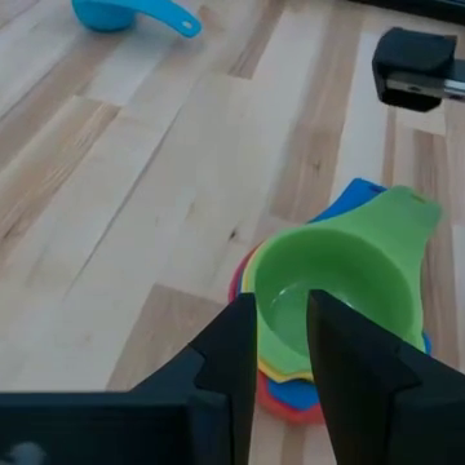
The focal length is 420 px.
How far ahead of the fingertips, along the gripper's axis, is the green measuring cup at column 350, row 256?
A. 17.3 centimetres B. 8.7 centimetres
B.
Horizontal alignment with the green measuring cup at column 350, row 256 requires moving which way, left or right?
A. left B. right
B.
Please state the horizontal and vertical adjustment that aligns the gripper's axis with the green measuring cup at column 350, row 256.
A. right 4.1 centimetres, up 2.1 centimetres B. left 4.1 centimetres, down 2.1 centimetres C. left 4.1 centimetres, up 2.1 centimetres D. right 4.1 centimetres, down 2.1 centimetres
D.
